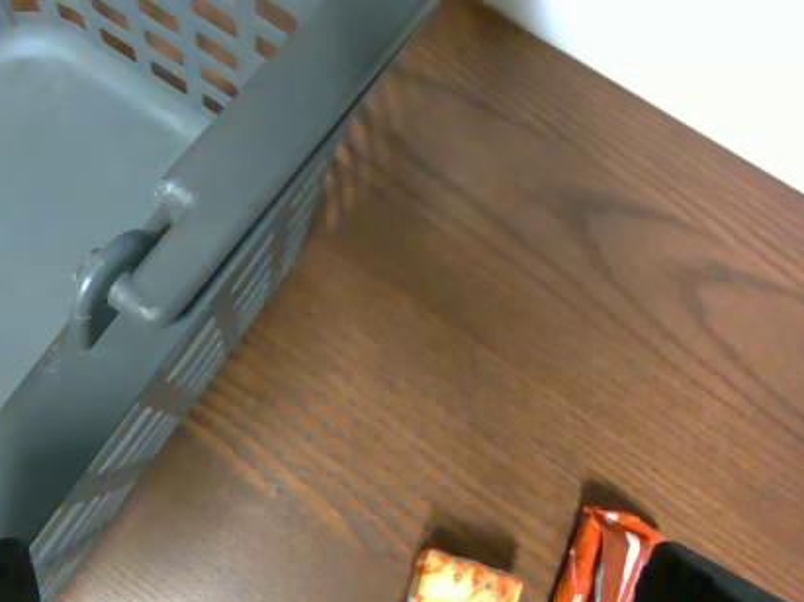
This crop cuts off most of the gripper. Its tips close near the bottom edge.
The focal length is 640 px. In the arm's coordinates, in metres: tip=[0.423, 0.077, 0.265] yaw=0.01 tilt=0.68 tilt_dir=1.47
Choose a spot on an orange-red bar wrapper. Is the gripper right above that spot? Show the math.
Orange-red bar wrapper: at (615, 540)
Spot straight below the gripper: (287, 518)
Offset right in the picture: about 0.180 m
Offset up in the picture: about -0.010 m
Picture right, in the arm's axes = (cos(yaw), sin(yaw)) = (cos(0.01), sin(0.01)) = (1.000, 0.010)
Picture up, in the arm's axes = (-sin(yaw), cos(yaw)) = (-0.010, 1.000)
Move = offset right * picture right + offset up * picture up = 0.180 * (1.000, 0.010) + (-0.010) * (-0.010, 1.000) = (0.180, -0.008) m
Goal = tip + move = (0.423, 0.077) + (0.180, -0.008) = (0.603, 0.069) m
Distance to move = sqrt(0.180^2 + (-0.008)^2) = 0.180 m
Lined up (within 0.02 m)? 0.180 >= 0.02, so no
